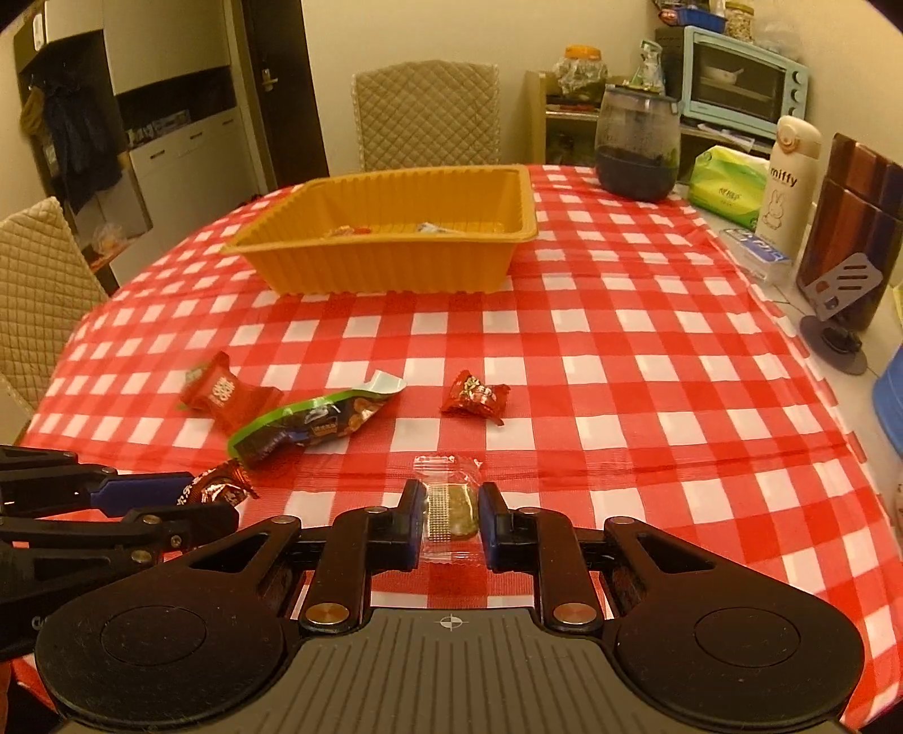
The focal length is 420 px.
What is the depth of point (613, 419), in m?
0.246
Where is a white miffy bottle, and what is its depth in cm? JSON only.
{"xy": [782, 217], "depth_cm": 35.8}
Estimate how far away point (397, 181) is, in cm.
44.9
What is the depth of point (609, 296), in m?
0.338
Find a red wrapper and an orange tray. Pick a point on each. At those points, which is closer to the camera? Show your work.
Red wrapper: pixel (468, 396), depth: about 25.0 cm
Orange tray: pixel (484, 202), depth: about 44.8 cm
Comparison: 25.0 < 44.8
Closer: red wrapper
